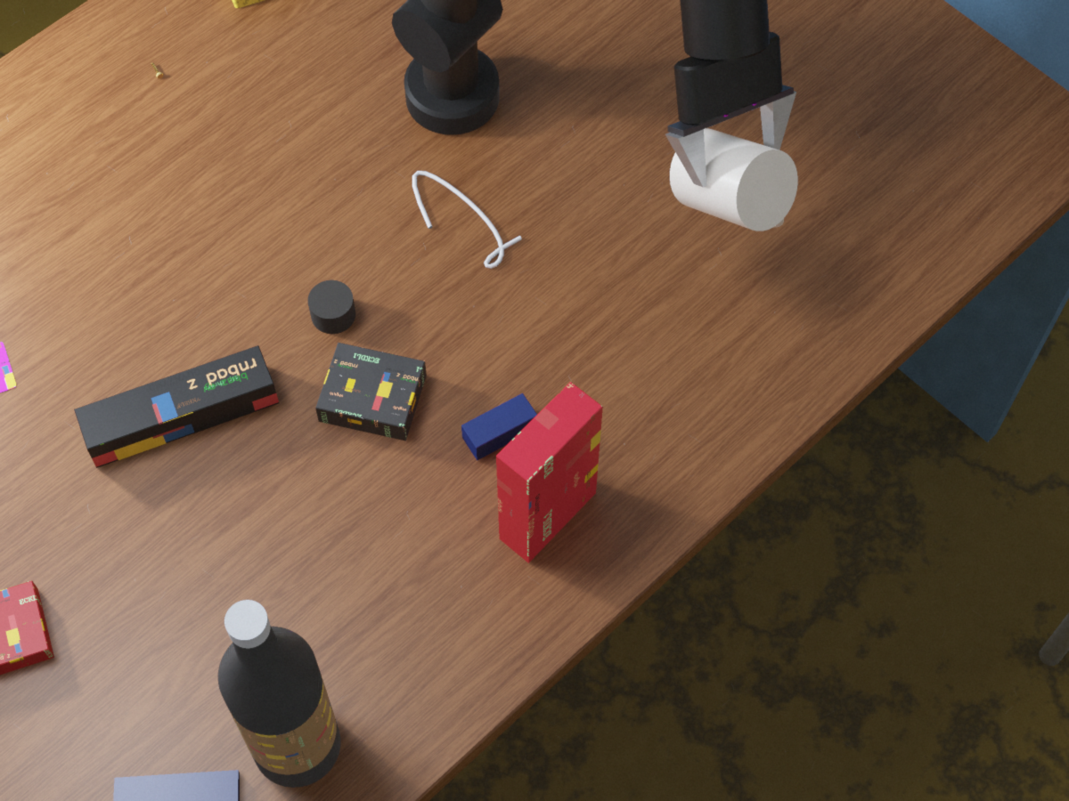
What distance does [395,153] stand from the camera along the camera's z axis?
1.776 m

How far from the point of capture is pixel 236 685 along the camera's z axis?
1.290 metres

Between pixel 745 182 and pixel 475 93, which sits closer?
pixel 745 182

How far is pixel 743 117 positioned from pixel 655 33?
0.464 ft

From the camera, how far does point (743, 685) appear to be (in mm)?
2228

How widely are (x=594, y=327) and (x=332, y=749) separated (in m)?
0.486

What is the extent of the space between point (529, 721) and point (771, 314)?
0.753 m

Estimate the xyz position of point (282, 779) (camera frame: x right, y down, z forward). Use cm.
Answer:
(-21.1, 31.7, 144.9)

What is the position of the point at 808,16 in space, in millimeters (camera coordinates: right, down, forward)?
(295, -413, 1862)

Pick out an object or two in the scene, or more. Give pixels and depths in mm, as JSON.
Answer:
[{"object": "cap", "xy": [331, 306], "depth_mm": 1657}]

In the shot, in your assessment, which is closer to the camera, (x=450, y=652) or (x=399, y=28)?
(x=450, y=652)

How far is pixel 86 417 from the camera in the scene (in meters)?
1.588

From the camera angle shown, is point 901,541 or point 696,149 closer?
point 696,149

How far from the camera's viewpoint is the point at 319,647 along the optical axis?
1528 mm

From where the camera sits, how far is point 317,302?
165.9 cm

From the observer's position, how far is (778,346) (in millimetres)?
1671

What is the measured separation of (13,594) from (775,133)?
0.793m

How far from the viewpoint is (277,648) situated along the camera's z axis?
1268mm
